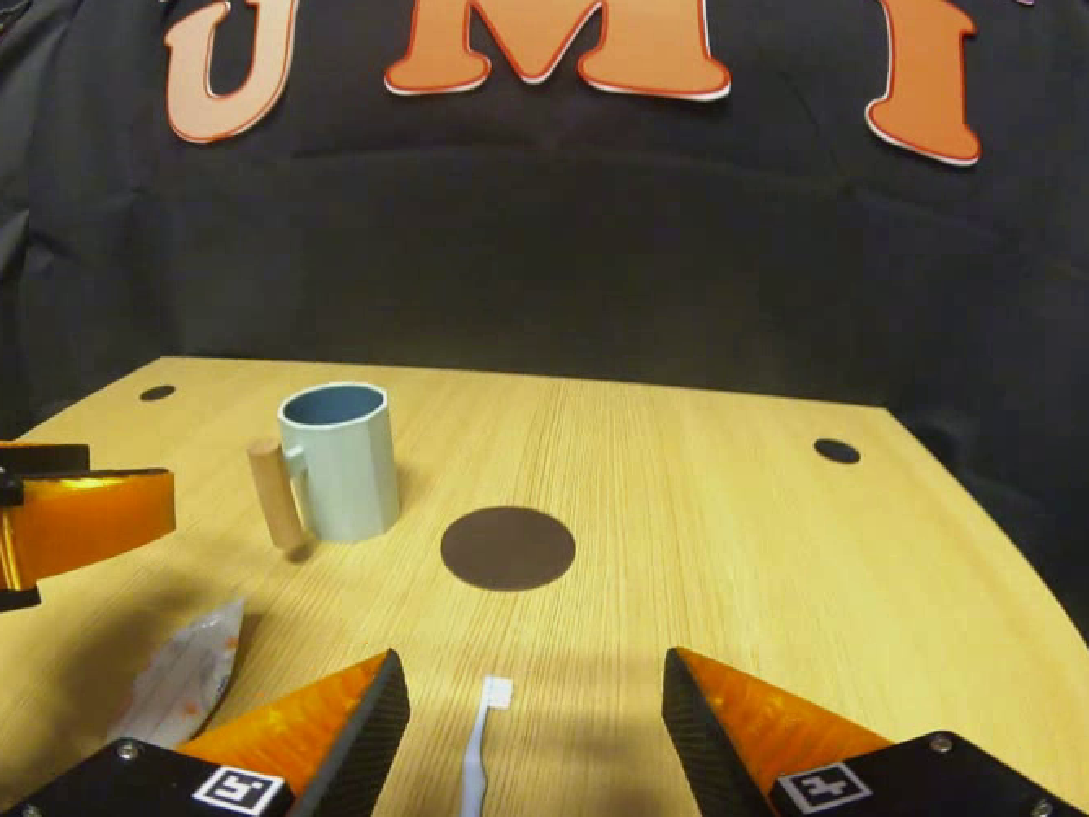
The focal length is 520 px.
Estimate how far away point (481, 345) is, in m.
0.620
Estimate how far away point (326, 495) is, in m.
0.316
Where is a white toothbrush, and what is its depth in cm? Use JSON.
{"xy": [467, 811], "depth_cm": 16.4}
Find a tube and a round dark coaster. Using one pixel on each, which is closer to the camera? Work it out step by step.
Tube: pixel (183, 674), depth ~ 19.9 cm
Round dark coaster: pixel (507, 547), depth ~ 33.6 cm
Comparison: 19.9 < 33.6
Closer to the camera: tube
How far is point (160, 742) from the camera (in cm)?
15.6
